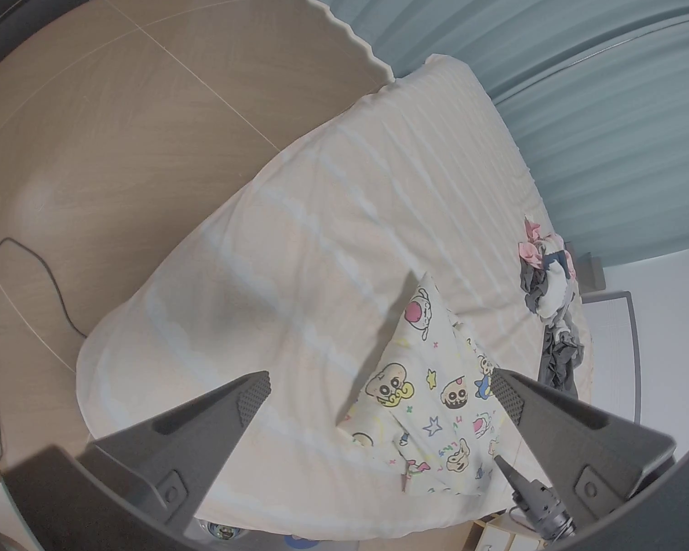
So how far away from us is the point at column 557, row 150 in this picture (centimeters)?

92.5cm

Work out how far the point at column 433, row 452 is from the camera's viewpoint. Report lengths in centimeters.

21.9cm

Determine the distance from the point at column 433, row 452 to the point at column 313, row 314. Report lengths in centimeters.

20.5cm

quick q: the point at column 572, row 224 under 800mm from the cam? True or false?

false

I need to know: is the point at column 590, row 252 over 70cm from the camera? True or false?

true

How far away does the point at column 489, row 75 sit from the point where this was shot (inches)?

33.0in

